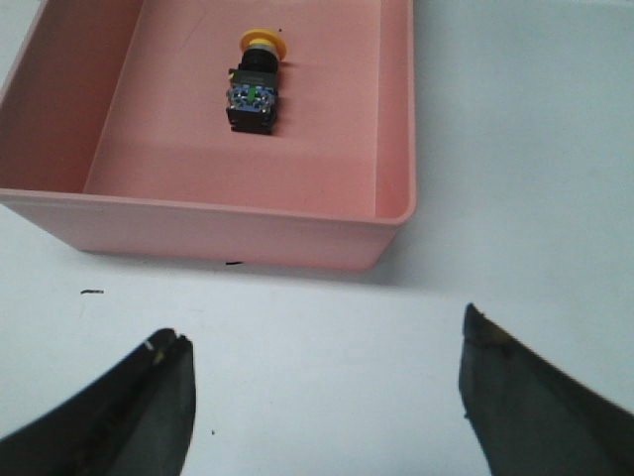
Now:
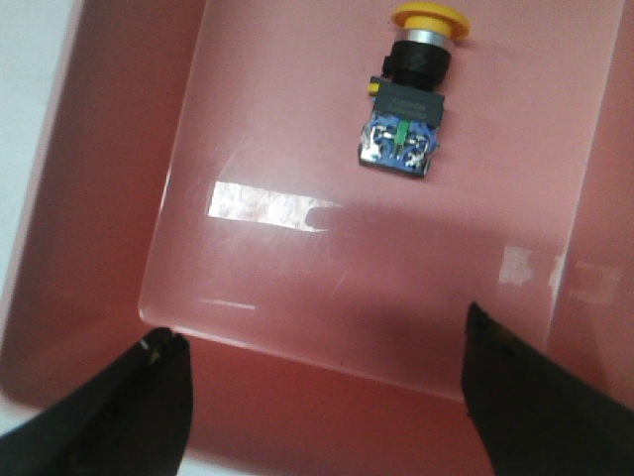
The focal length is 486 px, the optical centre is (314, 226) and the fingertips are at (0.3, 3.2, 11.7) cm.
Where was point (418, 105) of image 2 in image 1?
[260, 78]
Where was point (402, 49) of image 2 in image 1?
[247, 54]
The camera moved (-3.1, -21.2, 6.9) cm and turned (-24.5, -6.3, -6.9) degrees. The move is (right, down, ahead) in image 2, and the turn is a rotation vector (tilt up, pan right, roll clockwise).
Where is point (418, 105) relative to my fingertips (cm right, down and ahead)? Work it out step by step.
Match in image 1: (260, 78)
Lens distortion: small
With the camera's turn undone = (260, 78) rotated by (24.5, 6.3, 6.9) degrees = (345, -205)
Disparity in y = -205 - 105 = -310 px
Pixels from centre = -205 - 226 = -431 px
Depth = (focal length × move down - pixels from centre × move ahead) / disparity = (486 × (-21.2) - (-431) × 6.9) / (-310) = (-10303.2 - (-2973.9)) / (-310) = -7329.3 / (-310) = 23.6 cm
Right of the camera = (x - centre x) × depth / focal length = (418 - 314) × 23.6 / 486 = 5.1 cm
Down from the camera = (y - centre y) × depth / focal length = (105 - 226) × 23.6 / 486 = -5.9 cm
Offset = (right, down, depth) - fingertips = (5.1, -5.9, 23.6) - (0.3, 3.2, 11.7) = (4.8, -9.1, 11.9) cm
Is that point where the fingertips would close? no
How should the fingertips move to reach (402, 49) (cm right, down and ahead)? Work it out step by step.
Match in image 1: (247, 54)
Lens distortion: small
With the camera's turn undone = (247, 54) rotated by (24.5, 6.3, 6.9) degrees = (332, -246)
Disparity in y = -246 - 49 = -295 px
Pixels from centre = -246 - 226 = -472 px
Depth = (focal length × move down - pixels from centre × move ahead) / disparity = (486 × (-21.2) - (-472) × 6.9) / (-295) = (-10303.2 - (-3256.8)) / (-295) = -7046.4 / (-295) = 23.9 cm
Right of the camera = (x - centre x) × depth / focal length = (402 - 314) × 23.9 / 486 = 4.3 cm
Down from the camera = (y - centre y) × depth / focal length = (49 - 226) × 23.9 / 486 = -8.7 cm
Offset = (right, down, depth) - fingertips = (4.3, -8.7, 23.9) - (0.3, 3.2, 11.7) = (4.0, -11.9, 12.2) cm
Is that point where the fingertips would close? no
